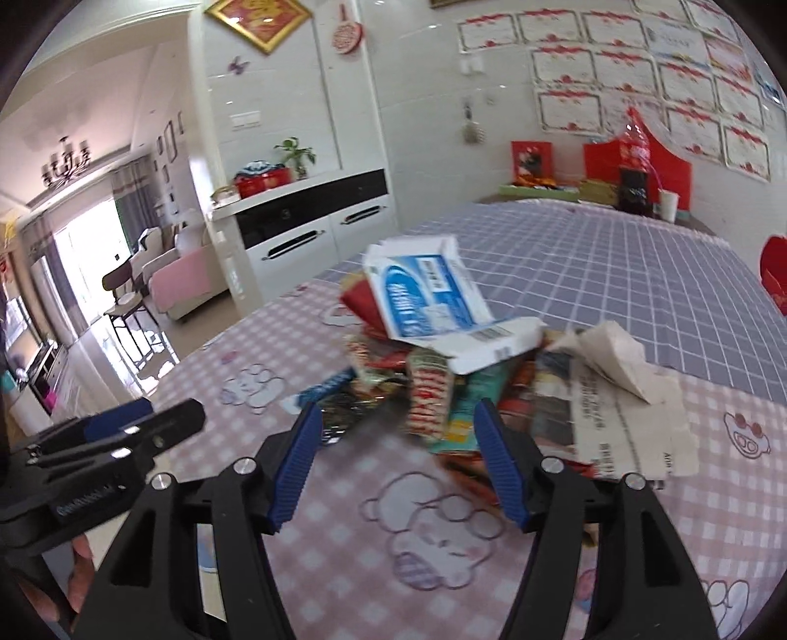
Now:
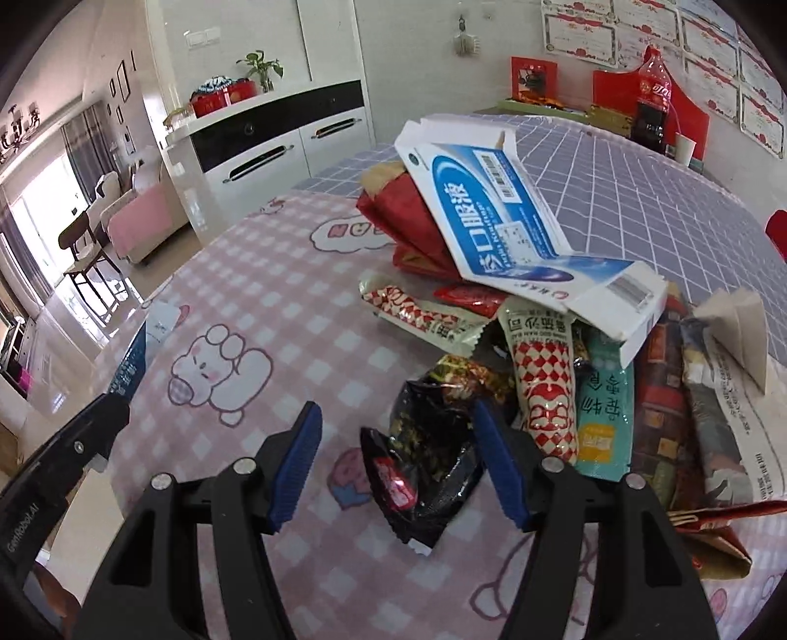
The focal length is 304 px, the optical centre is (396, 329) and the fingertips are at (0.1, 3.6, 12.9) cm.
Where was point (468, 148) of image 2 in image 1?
[413, 257]
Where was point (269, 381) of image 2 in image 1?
[282, 394]
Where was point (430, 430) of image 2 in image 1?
[352, 421]
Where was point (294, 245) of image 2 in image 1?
[309, 320]
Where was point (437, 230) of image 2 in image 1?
[378, 313]
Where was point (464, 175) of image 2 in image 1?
[405, 276]
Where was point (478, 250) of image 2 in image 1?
[405, 323]
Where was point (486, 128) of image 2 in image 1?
[432, 239]
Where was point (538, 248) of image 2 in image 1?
[457, 320]
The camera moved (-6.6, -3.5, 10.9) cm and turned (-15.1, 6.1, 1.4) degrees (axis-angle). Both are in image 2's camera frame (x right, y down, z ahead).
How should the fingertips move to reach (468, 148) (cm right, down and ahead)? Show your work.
Same point in image 1: (413, 257)
Lens distortion: too large to triangulate
Estimated depth: about 18.1 cm
Right of the camera: about 5.0 cm
Down from the camera: about -12.7 cm
Offset = (right, down, depth) - fingertips = (5.0, -12.7, 18.1) - (0.1, 3.6, 12.9) = (4.9, -16.3, 5.2) cm
If I closed now, would that point be between the fingertips? no
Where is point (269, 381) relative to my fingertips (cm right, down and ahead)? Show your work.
Same point in image 1: (282, 394)
Lens distortion: small
Without the rotation = (282, 394) rotated by (15.1, -6.1, -1.4) degrees = (247, 317)
Parallax in y = 317 - 381 = -64 px
Pixels from centre = 317 - 329 = -12 px
Depth = (focal length * move down - pixels from centre * move ahead) / parallax = (304 * (-3.5) - (-12) * 10.9) / (-64) = (-1064 - (-130.8)) / (-64) = -933.2 / (-64) = 14.6 cm
Right of the camera: about -6.5 cm
Down from the camera: about 2.7 cm
Offset = (right, down, depth) - fingertips = (-6.5, 2.7, 14.6) - (0.1, 3.6, 12.9) = (-6.6, -0.9, 1.7) cm
If I closed now, would that point be between the fingertips? no
